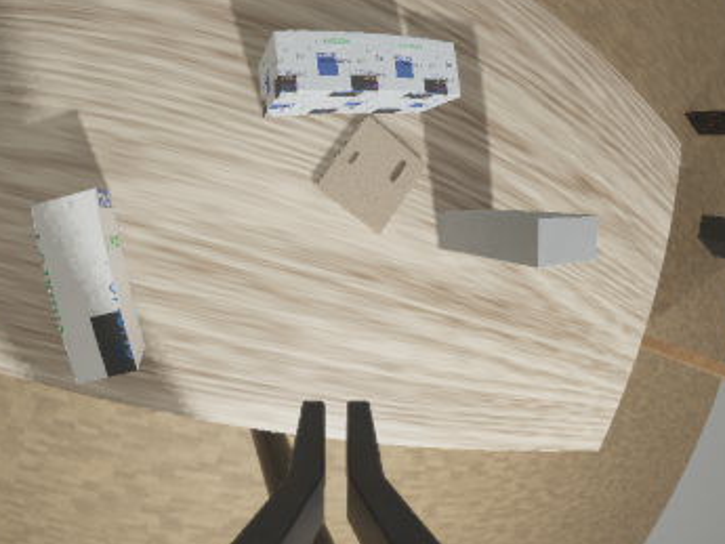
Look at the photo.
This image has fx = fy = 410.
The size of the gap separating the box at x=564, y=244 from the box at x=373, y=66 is 9.4 cm.
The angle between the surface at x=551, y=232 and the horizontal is 0°.
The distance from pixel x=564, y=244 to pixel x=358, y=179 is 17.3 cm.
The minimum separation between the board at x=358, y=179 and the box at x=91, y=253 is 16.4 cm.
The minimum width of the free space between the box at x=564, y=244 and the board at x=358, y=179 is 3.8 cm.
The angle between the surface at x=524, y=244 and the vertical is 0°.
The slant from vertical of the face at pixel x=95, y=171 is 90°.
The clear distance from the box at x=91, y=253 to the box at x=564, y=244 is 27.6 cm.
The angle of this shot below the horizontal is 67°.
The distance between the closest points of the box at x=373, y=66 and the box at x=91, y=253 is 13.6 cm.
